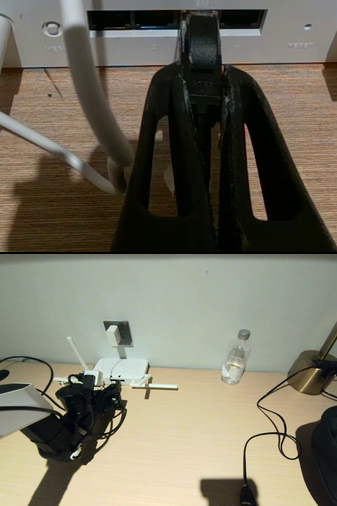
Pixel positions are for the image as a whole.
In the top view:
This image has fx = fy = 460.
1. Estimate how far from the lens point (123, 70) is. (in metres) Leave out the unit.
0.161
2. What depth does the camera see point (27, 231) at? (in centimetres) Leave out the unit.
12.6
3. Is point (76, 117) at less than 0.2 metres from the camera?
yes
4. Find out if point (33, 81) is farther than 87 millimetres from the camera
yes
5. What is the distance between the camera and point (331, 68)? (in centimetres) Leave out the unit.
16.4
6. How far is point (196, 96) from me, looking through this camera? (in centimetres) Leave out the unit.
11.3
